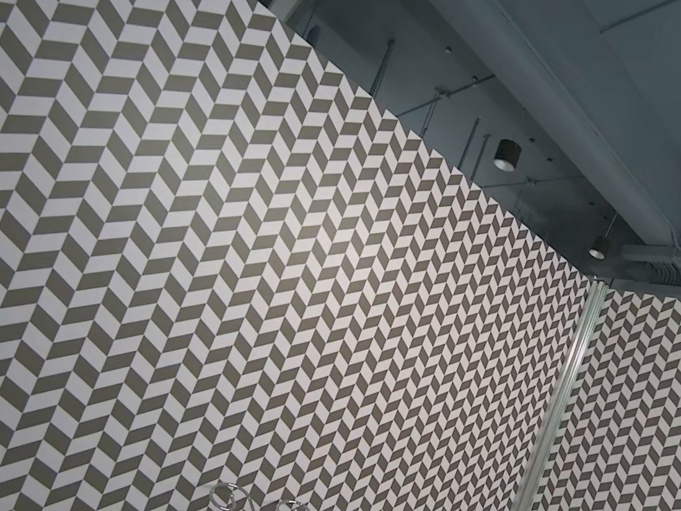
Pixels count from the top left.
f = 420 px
Measured from the camera, the closer of the spot at pixel (x=518, y=340) and the spot at pixel (x=253, y=47) is the spot at pixel (x=253, y=47).
Relative to the camera, the spot at pixel (x=612, y=352) sits at a depth of 30 in.
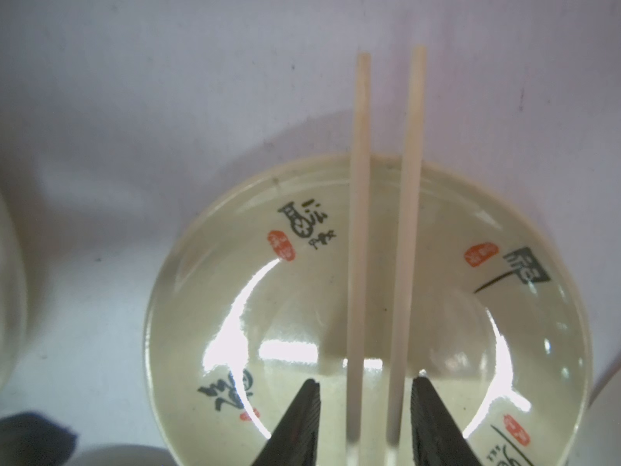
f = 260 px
Relative to the camera, the spot at pixel (x=186, y=53) sits at a depth of 4 in.
